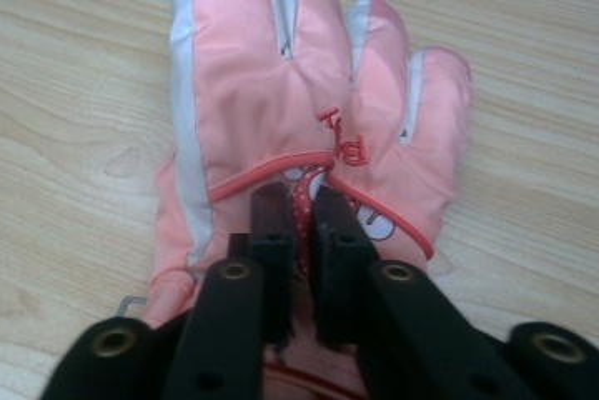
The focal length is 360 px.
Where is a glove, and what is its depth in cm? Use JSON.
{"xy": [260, 67], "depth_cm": 9.8}
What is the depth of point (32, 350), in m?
0.112
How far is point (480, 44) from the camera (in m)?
0.162
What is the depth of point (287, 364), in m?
0.091
